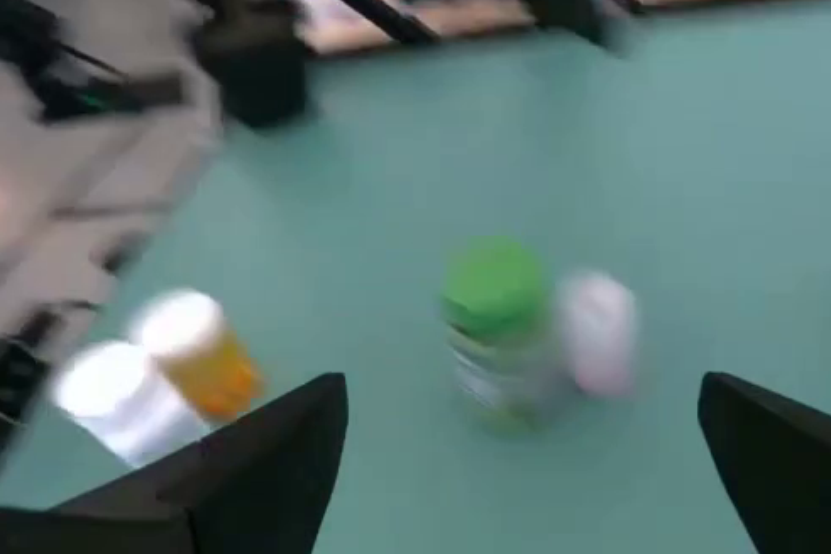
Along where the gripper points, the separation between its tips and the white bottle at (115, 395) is 11.6 cm.
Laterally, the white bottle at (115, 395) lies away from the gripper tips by 16.9 cm left.
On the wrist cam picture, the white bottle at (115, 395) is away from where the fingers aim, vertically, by 7.0 cm down.
